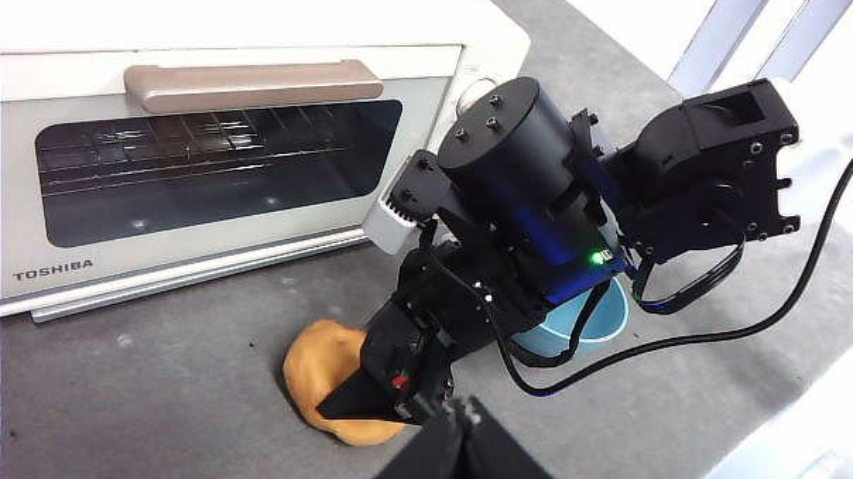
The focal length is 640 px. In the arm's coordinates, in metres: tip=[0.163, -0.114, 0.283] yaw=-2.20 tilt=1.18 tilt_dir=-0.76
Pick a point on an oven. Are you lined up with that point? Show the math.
Oven: at (213, 161)
Going straight down, the gripper lands: below the picture
Error right in the picture ≈ -0.112 m
Error up in the picture ≈ 0.267 m
Picture right, in the arm's axes = (cos(yaw), sin(yaw)) = (cos(-2.20), sin(-2.20)) = (-0.589, -0.808)
Picture up, in the arm's axes = (-sin(yaw), cos(yaw)) = (0.808, -0.589)
Move = error right × picture right + error up × picture up = -0.112 × (-0.589, -0.808) + 0.267 × (0.808, -0.589) = (0.282, -0.067) m
New position = tip + move = (0.163, -0.114) + (0.282, -0.067) = (0.445, -0.181) m
Length of the move = √(0.282² + (-0.067)²) = 0.290 m
Lined up (within 0.02 m)? 0.290 ≥ 0.02, so no
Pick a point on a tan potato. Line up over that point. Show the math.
Tan potato: at (318, 370)
Going straight down, the gripper lands: below the picture
Error right in the picture ≈ -0.023 m
Error up in the picture ≈ 0.185 m
Picture right, in the arm's axes = (cos(yaw), sin(yaw)) = (cos(-2.20), sin(-2.20)) = (-0.589, -0.808)
Picture up, in the arm's axes = (-sin(yaw), cos(yaw)) = (0.808, -0.589)
Move = error right × picture right + error up × picture up = -0.023 × (-0.589, -0.808) + 0.185 × (0.808, -0.589) = (0.163, -0.090) m
New position = tip + move = (0.163, -0.114) + (0.163, -0.090) = (0.326, -0.204) m
Length of the move = √(0.163² + (-0.090)²) = 0.186 m
Lined up to begin with (within 0.02 m)? 0.186 ≥ 0.02, so no
